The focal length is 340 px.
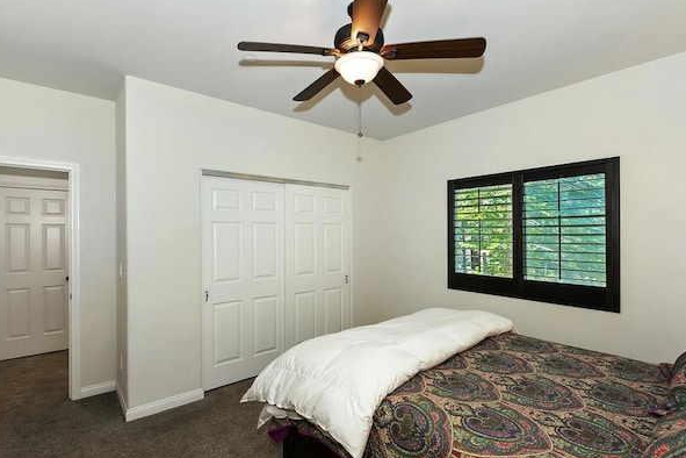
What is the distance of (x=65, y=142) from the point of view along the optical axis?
294 centimetres

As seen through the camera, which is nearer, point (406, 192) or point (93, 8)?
point (93, 8)

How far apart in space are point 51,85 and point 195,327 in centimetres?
232

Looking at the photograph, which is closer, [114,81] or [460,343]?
[460,343]

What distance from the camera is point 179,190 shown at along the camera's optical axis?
291 cm

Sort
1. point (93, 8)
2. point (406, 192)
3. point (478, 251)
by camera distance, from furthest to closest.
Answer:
point (406, 192) → point (478, 251) → point (93, 8)

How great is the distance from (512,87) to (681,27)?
40.2 inches

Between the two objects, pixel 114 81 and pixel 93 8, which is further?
pixel 114 81

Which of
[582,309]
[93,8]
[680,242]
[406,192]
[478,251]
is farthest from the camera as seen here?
[406,192]

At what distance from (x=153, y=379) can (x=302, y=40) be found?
2765 mm

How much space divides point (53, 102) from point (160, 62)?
4.03ft

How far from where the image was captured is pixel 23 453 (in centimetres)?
223

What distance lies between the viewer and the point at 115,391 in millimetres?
3121

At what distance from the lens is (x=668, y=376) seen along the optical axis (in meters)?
1.78

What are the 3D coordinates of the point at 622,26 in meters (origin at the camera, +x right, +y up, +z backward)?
(1.66, 1.20, -2.05)

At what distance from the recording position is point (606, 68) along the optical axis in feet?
8.34

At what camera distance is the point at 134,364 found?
2.67m

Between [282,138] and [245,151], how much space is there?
44cm

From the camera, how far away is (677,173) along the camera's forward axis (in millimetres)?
2378

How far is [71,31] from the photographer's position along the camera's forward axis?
2.08m

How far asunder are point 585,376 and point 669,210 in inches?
57.2

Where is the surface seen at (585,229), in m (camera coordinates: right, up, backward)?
(1.93, 0.00, -2.75)

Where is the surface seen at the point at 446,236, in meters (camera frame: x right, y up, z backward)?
(1.12, -0.08, -3.73)
